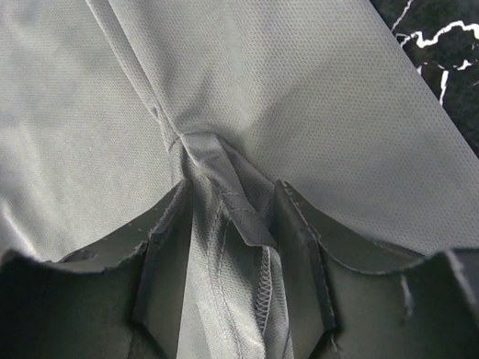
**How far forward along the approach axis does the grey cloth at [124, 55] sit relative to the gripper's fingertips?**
It's 6.7 centimetres.

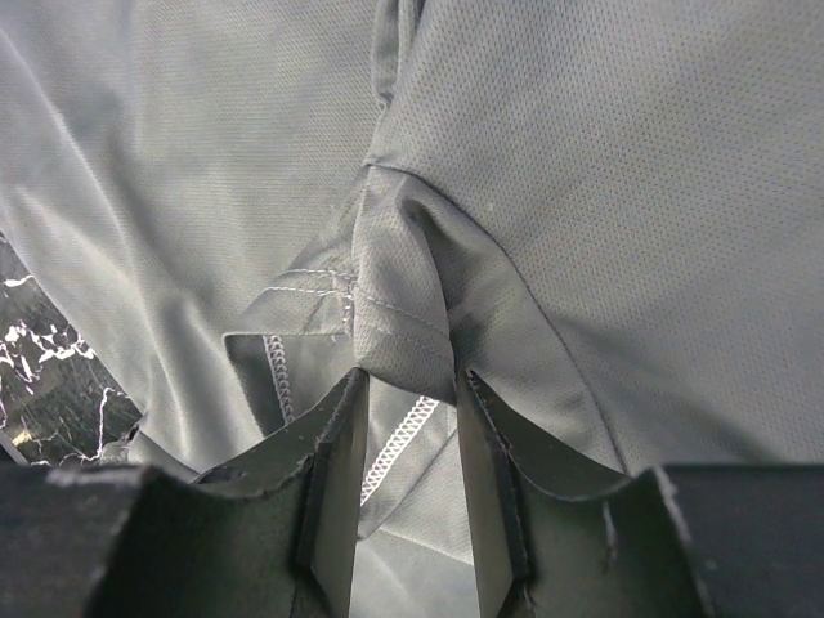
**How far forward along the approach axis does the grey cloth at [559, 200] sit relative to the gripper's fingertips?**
It's 3.3 centimetres.

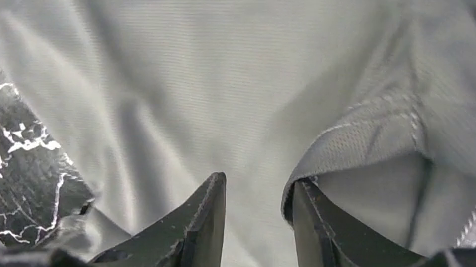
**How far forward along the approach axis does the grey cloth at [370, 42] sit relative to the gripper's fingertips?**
It's 3.9 centimetres.

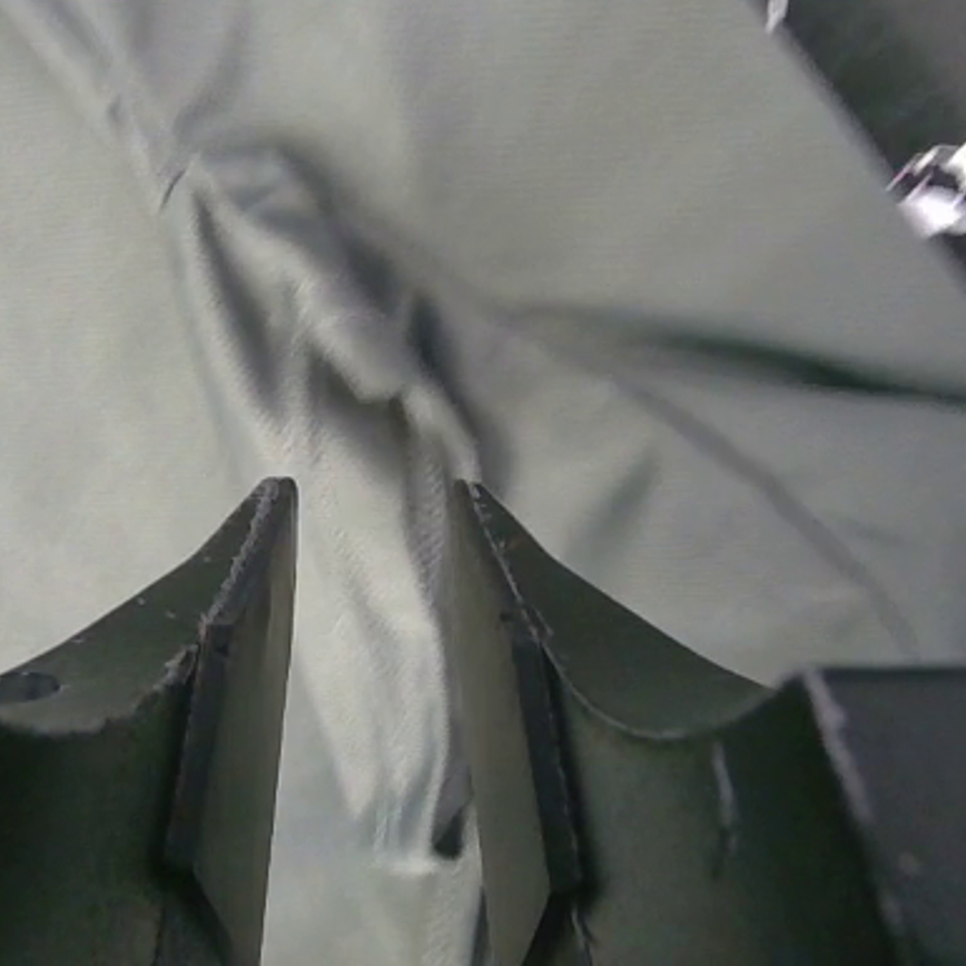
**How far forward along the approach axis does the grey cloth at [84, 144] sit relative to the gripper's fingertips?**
It's 8.1 centimetres.

